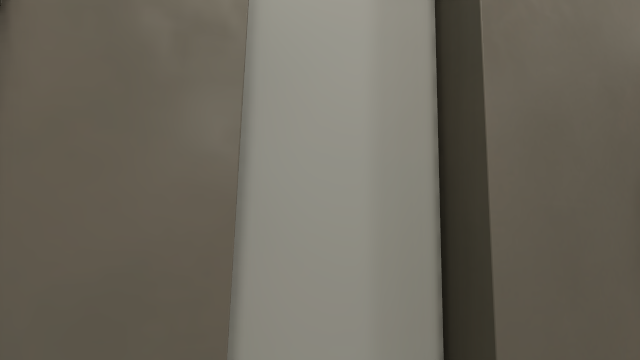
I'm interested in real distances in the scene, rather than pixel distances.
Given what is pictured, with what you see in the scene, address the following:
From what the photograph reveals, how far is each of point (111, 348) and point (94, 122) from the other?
94mm

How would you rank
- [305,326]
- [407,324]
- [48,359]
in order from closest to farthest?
[48,359] → [305,326] → [407,324]

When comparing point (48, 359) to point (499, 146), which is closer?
point (48, 359)

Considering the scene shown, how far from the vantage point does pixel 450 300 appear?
0.22m

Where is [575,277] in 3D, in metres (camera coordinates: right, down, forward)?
(0.152, 0.058, 0.216)

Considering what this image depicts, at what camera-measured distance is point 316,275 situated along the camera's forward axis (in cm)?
20.3

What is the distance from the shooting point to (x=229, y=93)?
17.8 cm

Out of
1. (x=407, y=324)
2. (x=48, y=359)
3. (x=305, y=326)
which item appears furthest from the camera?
(x=407, y=324)

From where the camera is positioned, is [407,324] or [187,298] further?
[407,324]

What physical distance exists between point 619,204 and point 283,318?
0.755 feet

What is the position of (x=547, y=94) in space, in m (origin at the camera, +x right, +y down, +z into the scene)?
(0.144, -0.054, 0.229)

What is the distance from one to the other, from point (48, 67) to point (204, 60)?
6.4 cm

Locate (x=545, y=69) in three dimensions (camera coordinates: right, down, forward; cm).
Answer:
(14.4, -7.1, 23.2)

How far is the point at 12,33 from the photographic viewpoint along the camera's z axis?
14.9 centimetres

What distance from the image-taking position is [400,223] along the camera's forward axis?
0.23 metres

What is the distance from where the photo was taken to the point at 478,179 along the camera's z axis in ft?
0.69

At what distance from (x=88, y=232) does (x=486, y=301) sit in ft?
0.65

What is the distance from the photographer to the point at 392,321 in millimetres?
216

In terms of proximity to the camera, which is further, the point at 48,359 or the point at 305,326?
the point at 305,326

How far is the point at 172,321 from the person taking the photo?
15.6cm

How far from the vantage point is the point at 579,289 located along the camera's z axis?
0.709 ft

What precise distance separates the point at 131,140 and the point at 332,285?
0.13 meters

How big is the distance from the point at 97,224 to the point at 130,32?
8.7 cm
